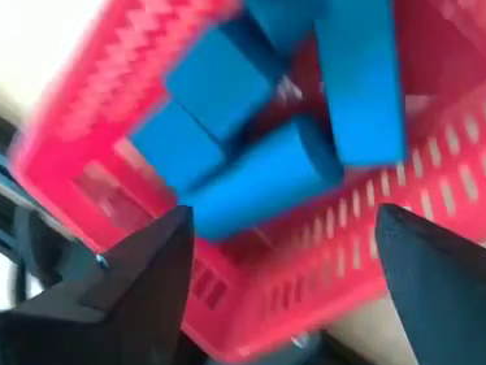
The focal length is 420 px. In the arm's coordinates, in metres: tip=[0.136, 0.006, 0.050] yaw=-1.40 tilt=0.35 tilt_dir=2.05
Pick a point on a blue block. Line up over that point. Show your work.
Blue block: pixel (285, 170)
Spot straight below the gripper: (318, 166)
Offset right in the picture ~ -0.011 m
Offset up in the picture ~ -0.003 m
Picture right, in the arm's axes = (cos(yaw), sin(yaw)) = (cos(-1.40), sin(-1.40)) = (0.170, -0.985)
Picture up, in the arm's axes = (-sin(yaw), cos(yaw)) = (0.985, 0.170)
Move = offset right * picture right + offset up * picture up = -0.011 * (0.170, -0.985) + (-0.003) * (0.985, 0.170) = (-0.005, 0.010) m
New position = tip + move = (0.136, 0.006) + (-0.005, 0.010) = (0.131, 0.016) m
Distance to move = sqrt((-0.005)**2 + 0.010**2) = 0.011 m
Lined up already (within 0.02 m)? 0.011 < 0.02, so yes
